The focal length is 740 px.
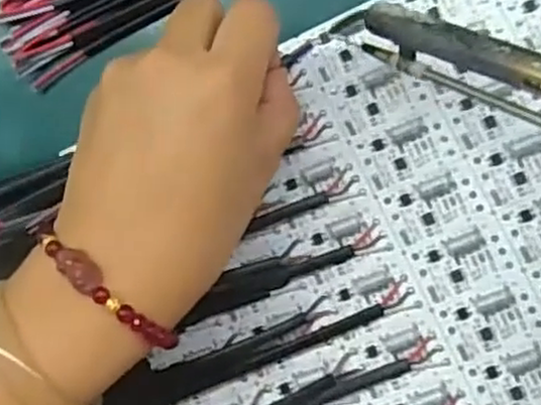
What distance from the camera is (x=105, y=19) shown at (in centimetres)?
31.9

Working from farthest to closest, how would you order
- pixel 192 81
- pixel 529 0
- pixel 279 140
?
pixel 529 0
pixel 279 140
pixel 192 81

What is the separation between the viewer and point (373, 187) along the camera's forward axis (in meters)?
0.321

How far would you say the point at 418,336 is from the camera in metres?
0.323

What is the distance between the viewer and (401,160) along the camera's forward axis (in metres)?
0.319

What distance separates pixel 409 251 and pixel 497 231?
0.036m

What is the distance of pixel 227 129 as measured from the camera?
24.7 centimetres

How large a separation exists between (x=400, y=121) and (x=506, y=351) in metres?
0.102

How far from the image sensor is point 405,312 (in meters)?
0.323

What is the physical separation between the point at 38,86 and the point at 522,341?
23.3 centimetres

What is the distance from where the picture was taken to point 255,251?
324 millimetres

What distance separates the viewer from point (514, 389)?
0.323m

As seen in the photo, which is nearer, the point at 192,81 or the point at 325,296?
the point at 192,81

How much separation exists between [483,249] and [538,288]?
2.6 cm

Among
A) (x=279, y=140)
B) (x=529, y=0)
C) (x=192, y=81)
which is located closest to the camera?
(x=192, y=81)

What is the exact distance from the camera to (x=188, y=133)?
9.56 inches

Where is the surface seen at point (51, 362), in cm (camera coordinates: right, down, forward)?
(-7.3, 5.3, 24.6)

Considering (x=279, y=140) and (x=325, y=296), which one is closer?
(x=279, y=140)

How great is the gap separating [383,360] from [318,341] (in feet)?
0.090

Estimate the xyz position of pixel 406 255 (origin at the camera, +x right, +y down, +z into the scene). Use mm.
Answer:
(56, 21, 322)

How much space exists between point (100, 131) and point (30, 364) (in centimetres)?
8.1

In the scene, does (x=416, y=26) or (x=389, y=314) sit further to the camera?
(x=389, y=314)

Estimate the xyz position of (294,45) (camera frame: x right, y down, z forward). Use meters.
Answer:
(0.010, -0.068, 0.316)
